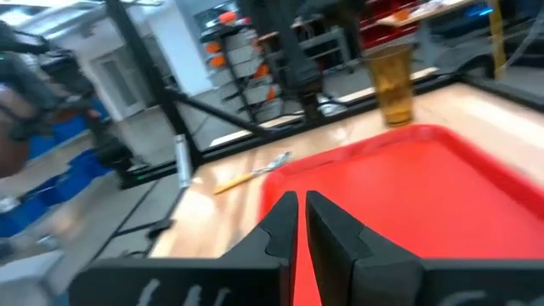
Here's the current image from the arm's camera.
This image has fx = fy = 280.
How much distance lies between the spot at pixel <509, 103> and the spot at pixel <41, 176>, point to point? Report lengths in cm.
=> About 429.3 cm, straight-line.
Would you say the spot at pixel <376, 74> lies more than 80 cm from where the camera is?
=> Nope.
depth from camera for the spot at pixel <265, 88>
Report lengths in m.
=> Around 2.910 m.
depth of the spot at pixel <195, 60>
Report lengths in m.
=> The camera is 5.003 m from the spot at pixel <195, 60>.
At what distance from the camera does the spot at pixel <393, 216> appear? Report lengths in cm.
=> Its depth is about 36.7 cm.
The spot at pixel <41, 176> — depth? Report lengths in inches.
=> Roughly 129.2 in.
